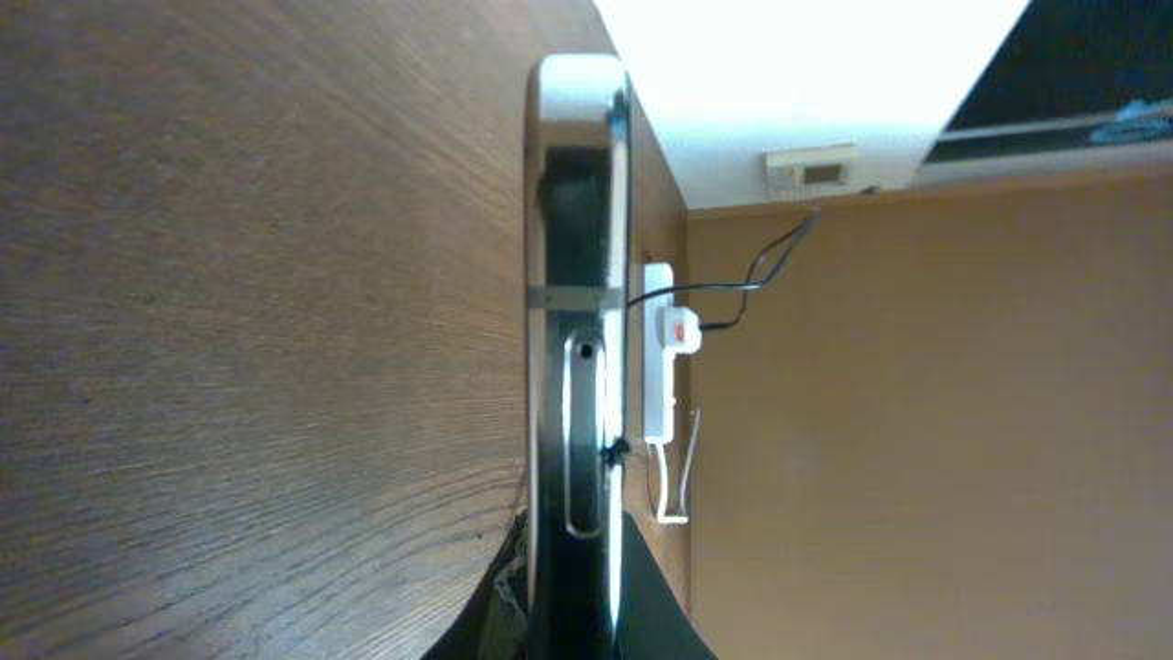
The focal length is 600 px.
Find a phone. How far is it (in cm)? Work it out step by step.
Position in the image: (580, 90)
Endpoints: (526, 356), (624, 356)
Apparent size = 624 - 526 = 98 px
Real size ~ 1.1 cm
Distance = focal length * real size / apparent size = 600 * 1.1 / 98 = 6.7 cm
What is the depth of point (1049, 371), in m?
0.867
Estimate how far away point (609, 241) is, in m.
0.066
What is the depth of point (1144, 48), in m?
0.618
